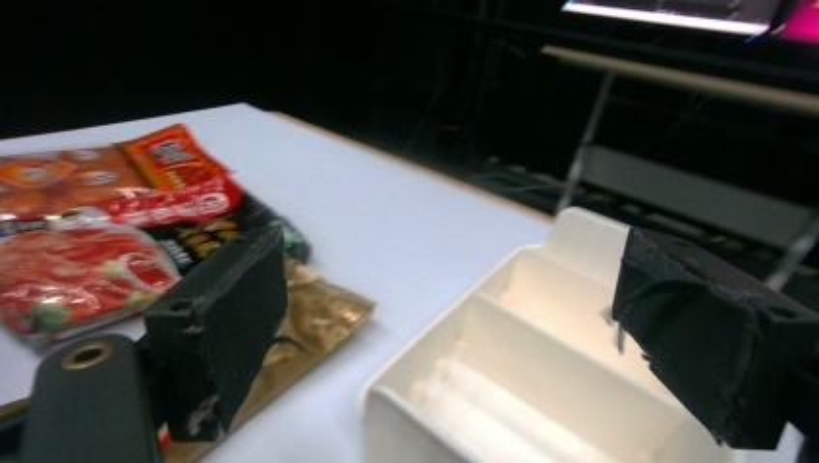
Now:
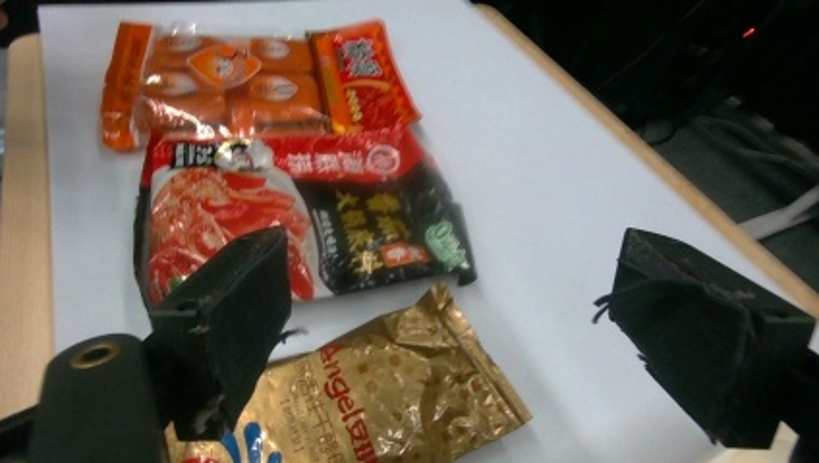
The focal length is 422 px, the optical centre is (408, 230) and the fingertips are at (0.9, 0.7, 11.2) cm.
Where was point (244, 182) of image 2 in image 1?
[84, 232]
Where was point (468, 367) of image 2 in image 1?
[322, 293]
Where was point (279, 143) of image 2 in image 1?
[111, 207]
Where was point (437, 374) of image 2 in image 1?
[299, 300]
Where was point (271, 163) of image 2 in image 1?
[108, 220]
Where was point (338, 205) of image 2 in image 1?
[182, 235]
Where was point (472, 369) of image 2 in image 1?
[325, 294]
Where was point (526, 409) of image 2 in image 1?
[371, 302]
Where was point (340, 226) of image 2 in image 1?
[189, 245]
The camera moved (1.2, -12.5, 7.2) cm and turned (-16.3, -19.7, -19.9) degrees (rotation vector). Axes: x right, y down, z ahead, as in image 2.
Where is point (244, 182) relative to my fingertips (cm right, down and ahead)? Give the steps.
Match in image 1: (84, 232)
Lens distortion: small
With the camera's turn undone = (84, 232) rotated by (16.3, 19.7, 19.9) degrees = (293, 43)
Parallax in y = 43 - 182 = -139 px
Pixels from centre = 43 - 230 = -187 px
Depth = (focal length × move down - pixels from centre × move ahead) / parallax = (422 × (-12.5) - (-187) × 7.2) / (-139) = (-5275 - (-1346.4)) / (-139) = -3928.6 / (-139) = 28.3 cm
Right of the camera = (x - centre x) × depth / focal length = (244 - 408) × 28.3 / 422 = -11.0 cm
Down from the camera = (y - centre y) × depth / focal length = (182 - 230) × 28.3 / 422 = -3.2 cm
Offset = (right, down, depth) - fingertips = (-11.0, -3.2, 28.3) - (0.9, 0.7, 11.2) = (-11.9, -3.9, 17.1) cm
If I closed now, would that point be between the fingertips? no
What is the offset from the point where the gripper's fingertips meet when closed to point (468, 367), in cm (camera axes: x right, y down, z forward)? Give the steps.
Match in image 1: (322, 293)
Lens distortion: small
With the camera's turn undone = (322, 293) rotated by (16.3, 19.7, 19.9) degrees = (472, 166)
Parallax in y = 166 - 367 = -201 px
Pixels from centre = 166 - 230 = -64 px
Depth = (focal length × move down - pixels from centre × move ahead) / parallax = (422 × (-12.5) - (-64) × 7.2) / (-201) = (-5275 - (-460.8)) / (-201) = -4814.2 / (-201) = 24.0 cm
Right of the camera = (x - centre x) × depth / focal length = (468 - 408) × 24.0 / 422 = 3.4 cm
Down from the camera = (y - centre y) × depth / focal length = (367 - 230) × 24.0 / 422 = 7.8 cm
Offset = (right, down, depth) - fingertips = (3.4, 7.8, 24.0) - (0.9, 0.7, 11.2) = (2.5, 7.1, 12.8) cm
If I closed now, would that point be between the fingertips? no
